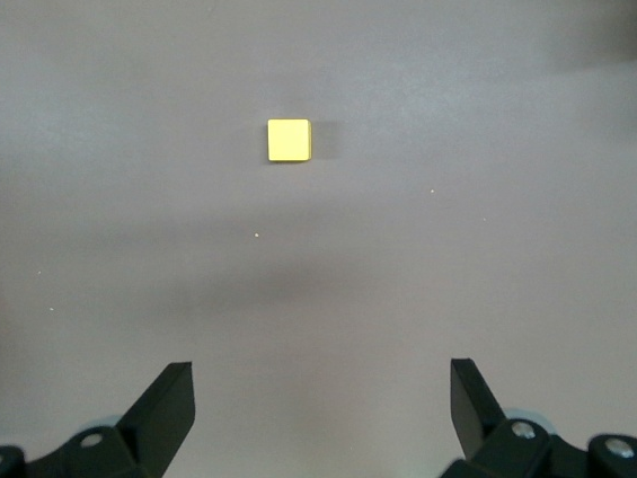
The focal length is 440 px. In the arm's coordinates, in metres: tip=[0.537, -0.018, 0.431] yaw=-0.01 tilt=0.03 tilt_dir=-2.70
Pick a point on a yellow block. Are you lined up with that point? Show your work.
Yellow block: at (289, 134)
Where the gripper would land: (348, 212)
Error right in the picture ~ -0.072 m
Error up in the picture ~ 0.103 m
Picture right, in the arm's axes = (cos(yaw), sin(yaw)) = (cos(-0.01), sin(-0.01)) = (1.000, -0.010)
Picture up, in the arm's axes = (-sin(yaw), cos(yaw)) = (0.010, 1.000)
Move = error right * picture right + error up * picture up = -0.072 * (1.000, -0.010) + 0.103 * (0.010, 1.000) = (-0.071, 0.104) m
New position = tip + move = (0.537, -0.018) + (-0.071, 0.104) = (0.466, 0.086) m
Length of the move = sqrt((-0.071)**2 + 0.104**2) = 0.126 m
Lined up (within 0.02 m)? 0.126 >= 0.02, so no
